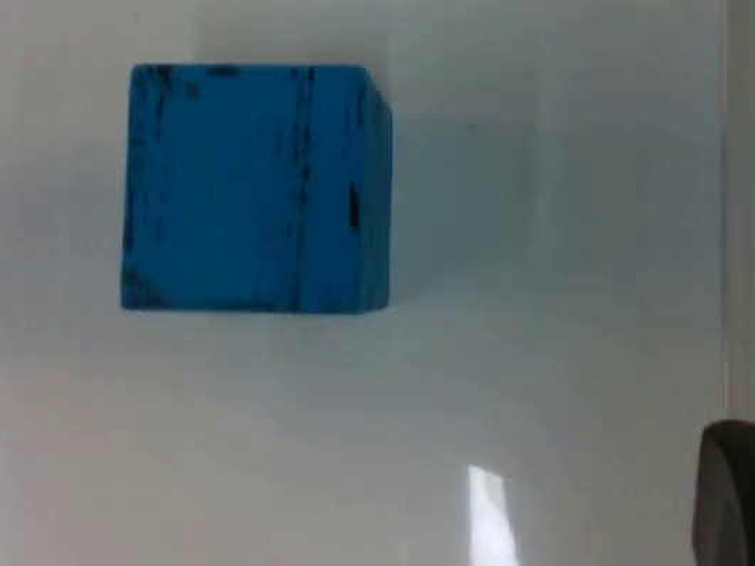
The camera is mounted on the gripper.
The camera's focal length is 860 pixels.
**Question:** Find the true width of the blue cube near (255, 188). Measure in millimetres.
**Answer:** 64 mm.

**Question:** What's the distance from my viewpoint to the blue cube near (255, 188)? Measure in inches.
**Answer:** 6.9 in.

